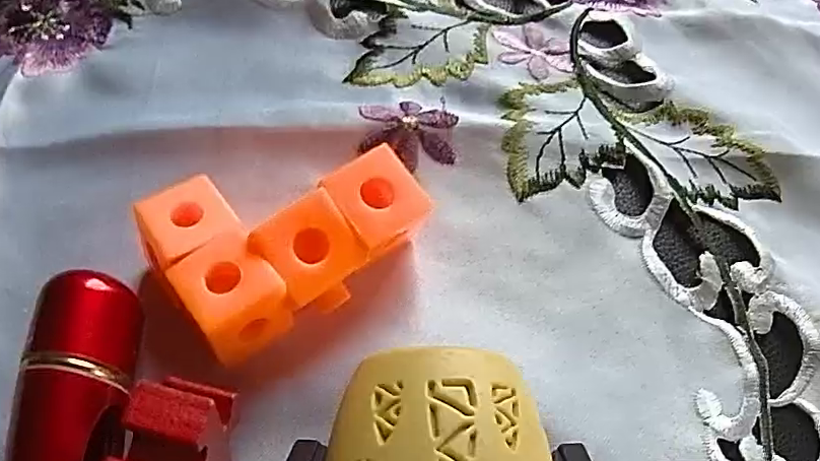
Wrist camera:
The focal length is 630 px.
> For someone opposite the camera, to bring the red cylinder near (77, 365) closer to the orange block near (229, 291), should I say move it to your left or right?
Left.
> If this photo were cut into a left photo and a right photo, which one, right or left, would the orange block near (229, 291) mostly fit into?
Left.
